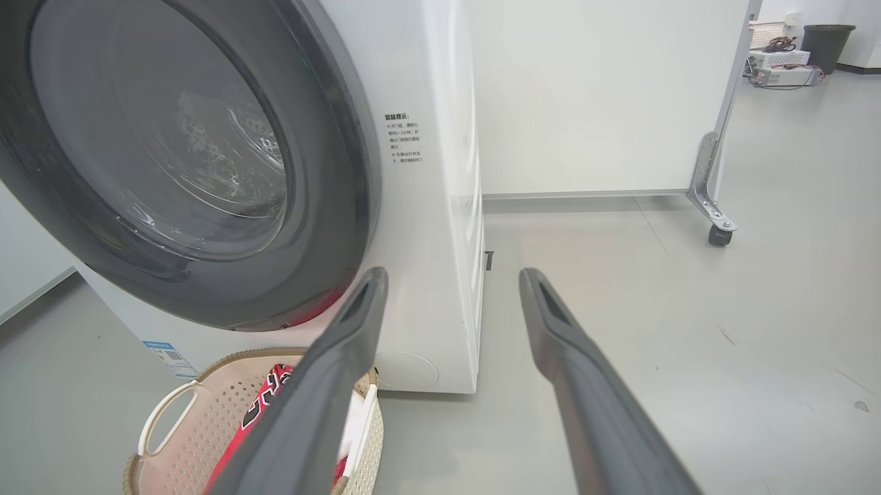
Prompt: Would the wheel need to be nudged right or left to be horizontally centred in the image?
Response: left

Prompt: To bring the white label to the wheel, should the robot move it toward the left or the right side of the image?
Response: right

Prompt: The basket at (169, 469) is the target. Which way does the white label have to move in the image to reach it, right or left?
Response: left

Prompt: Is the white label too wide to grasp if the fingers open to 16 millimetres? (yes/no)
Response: Yes

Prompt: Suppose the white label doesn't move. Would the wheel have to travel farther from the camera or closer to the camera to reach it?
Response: closer

